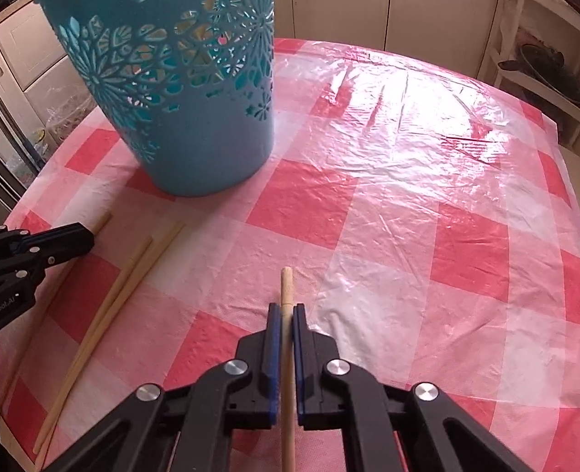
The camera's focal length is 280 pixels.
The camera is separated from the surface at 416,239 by 15 cm.
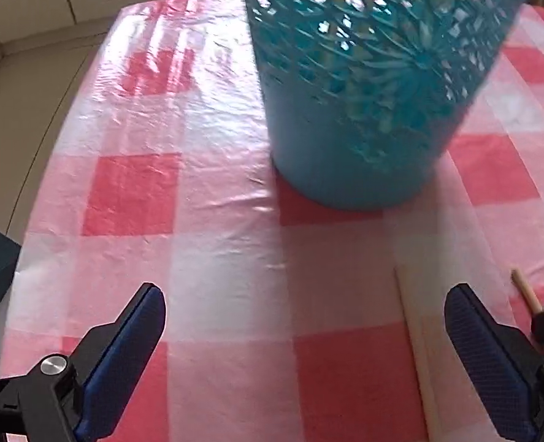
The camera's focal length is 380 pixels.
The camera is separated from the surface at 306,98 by 14 cm.
